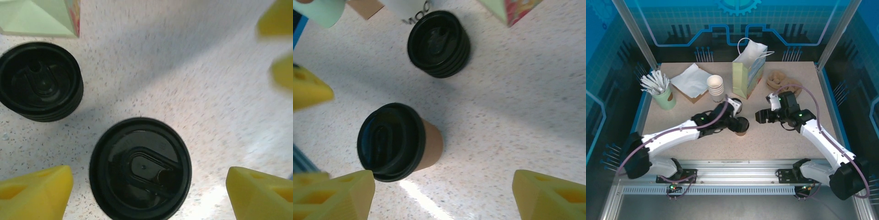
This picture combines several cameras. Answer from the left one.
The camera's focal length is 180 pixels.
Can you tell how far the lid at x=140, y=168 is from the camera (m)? ~0.142 metres.
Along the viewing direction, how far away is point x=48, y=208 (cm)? ~7.4 centimetres.
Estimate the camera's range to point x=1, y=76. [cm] ~18.9 centimetres.
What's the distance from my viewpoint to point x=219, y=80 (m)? ~0.310 metres.
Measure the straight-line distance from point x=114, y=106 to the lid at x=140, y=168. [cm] ~13.6 centimetres.
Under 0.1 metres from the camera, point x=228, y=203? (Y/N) N.
